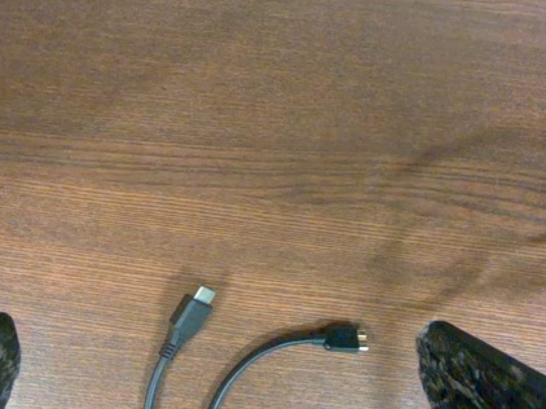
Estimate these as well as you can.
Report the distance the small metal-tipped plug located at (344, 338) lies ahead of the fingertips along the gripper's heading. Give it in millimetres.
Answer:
About 129 millimetres along the axis.
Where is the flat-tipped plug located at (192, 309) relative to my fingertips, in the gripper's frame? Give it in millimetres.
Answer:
Using the gripper's own axes, the move from the fingertips to the flat-tipped plug located at (192, 309) is 22 millimetres left, 110 millimetres down and 132 millimetres forward.
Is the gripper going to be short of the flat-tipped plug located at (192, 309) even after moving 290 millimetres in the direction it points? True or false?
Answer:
false
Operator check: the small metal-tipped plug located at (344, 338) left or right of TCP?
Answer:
For the small metal-tipped plug located at (344, 338), it's right.
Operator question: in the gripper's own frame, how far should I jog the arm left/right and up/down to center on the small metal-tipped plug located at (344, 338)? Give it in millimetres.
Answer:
To center the small metal-tipped plug located at (344, 338) on the tool axis, the gripper moves 75 millimetres right and 130 millimetres down.
